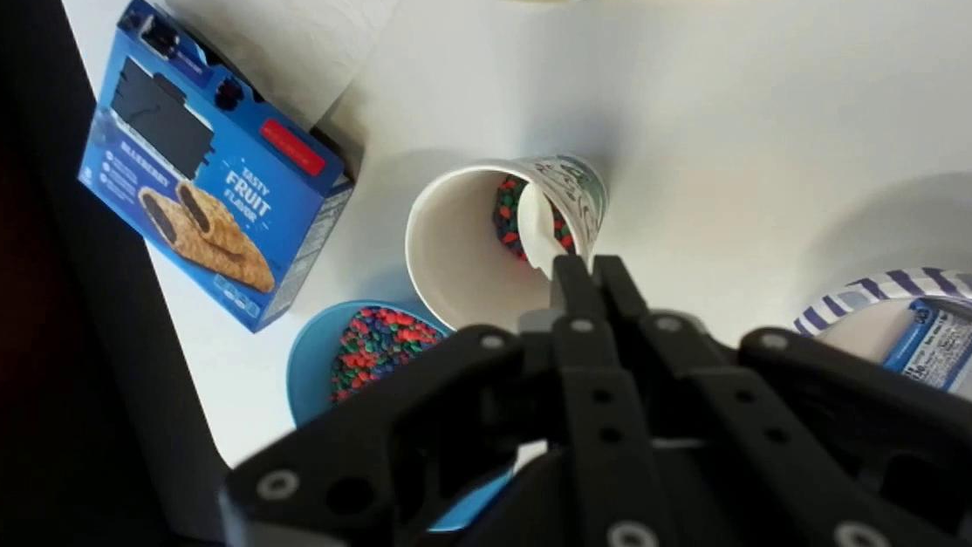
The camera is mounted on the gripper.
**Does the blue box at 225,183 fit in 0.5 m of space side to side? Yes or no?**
Yes.

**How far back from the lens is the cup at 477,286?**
The camera is 34.1 cm from the cup at 477,286.

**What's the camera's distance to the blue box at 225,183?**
Maybe 46.0 cm.

